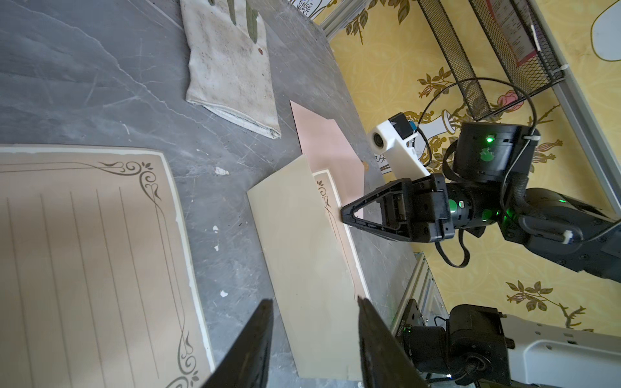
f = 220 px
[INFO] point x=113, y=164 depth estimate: 16.3 centimeters
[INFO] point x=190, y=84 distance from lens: 22.8 centimeters
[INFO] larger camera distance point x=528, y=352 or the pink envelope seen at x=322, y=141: the pink envelope seen at x=322, y=141
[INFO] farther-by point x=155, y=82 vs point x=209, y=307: 3.0 centimeters
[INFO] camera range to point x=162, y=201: 17.9 centimeters
